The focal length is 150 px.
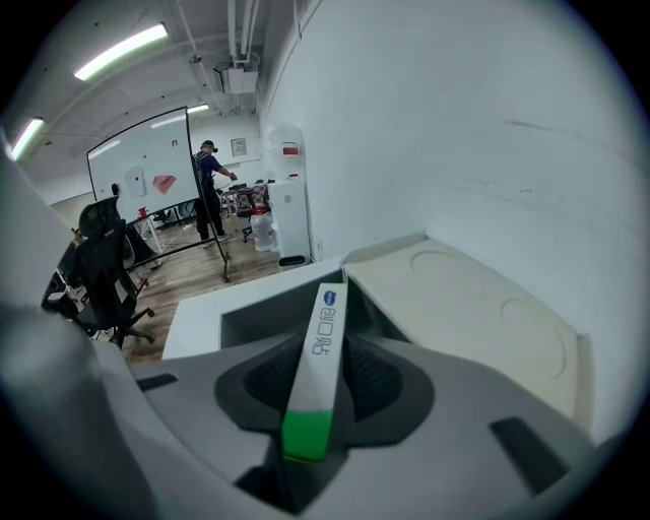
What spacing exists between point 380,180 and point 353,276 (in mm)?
500

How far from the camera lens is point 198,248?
2078 millimetres

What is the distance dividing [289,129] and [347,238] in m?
0.978

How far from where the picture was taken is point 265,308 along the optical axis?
4.80 inches

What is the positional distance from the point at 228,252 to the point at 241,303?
6.360 feet

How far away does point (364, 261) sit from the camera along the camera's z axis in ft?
0.470

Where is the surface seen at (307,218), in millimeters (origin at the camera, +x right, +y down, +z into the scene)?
(-157, -342, 1320)

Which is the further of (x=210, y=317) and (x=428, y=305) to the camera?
(x=210, y=317)

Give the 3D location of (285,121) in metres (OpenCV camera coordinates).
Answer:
(-0.414, -1.443, 1.280)

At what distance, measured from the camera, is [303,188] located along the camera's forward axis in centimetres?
117.8

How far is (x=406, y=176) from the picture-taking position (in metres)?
0.396

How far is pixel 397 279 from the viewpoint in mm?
120

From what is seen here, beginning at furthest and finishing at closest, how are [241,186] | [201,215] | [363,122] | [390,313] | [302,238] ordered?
[241,186]
[201,215]
[302,238]
[363,122]
[390,313]

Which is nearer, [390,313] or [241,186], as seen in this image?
[390,313]

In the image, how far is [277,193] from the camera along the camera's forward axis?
3.694ft

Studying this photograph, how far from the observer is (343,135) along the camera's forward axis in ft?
1.962

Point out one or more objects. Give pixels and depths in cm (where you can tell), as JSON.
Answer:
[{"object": "person", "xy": [210, 193]}, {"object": "open dark container", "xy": [267, 319], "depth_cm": 12.6}]

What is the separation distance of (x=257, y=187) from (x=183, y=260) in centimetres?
166.1
